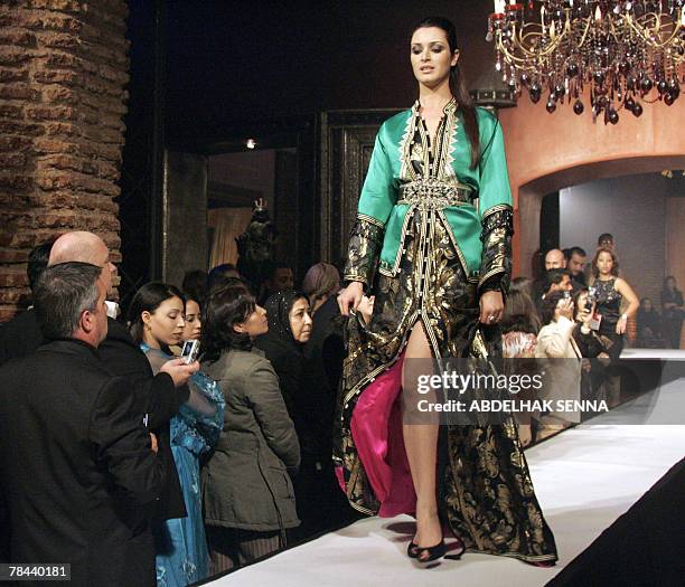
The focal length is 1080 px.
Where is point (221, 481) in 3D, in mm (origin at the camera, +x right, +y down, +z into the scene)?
(-368, 570, 3266)

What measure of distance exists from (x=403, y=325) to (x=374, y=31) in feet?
18.7

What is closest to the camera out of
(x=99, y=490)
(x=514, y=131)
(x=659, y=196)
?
(x=99, y=490)

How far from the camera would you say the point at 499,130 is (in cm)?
288

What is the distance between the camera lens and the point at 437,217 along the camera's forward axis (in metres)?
2.82

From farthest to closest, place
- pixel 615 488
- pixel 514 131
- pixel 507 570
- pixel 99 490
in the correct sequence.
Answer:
pixel 514 131
pixel 615 488
pixel 507 570
pixel 99 490

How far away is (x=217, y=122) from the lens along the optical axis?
324 inches

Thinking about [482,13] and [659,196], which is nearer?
[482,13]

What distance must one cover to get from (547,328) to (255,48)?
3.53 metres

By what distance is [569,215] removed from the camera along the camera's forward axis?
18.3 metres

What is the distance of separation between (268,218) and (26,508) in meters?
6.56

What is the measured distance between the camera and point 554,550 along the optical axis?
9.08ft

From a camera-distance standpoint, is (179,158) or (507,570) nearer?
(507,570)

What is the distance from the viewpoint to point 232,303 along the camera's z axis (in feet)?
11.1

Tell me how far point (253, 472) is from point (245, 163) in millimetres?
11014

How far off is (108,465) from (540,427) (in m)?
4.39

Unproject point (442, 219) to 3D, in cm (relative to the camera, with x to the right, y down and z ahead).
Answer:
(26, -19, 281)

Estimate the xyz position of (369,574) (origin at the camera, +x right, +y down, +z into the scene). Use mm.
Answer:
(69, 704, 2701)

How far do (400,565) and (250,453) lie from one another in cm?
70

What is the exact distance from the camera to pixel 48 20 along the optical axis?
520 cm

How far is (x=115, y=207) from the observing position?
219 inches

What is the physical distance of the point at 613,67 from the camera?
26.7 feet

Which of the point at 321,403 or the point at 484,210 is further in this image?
the point at 321,403
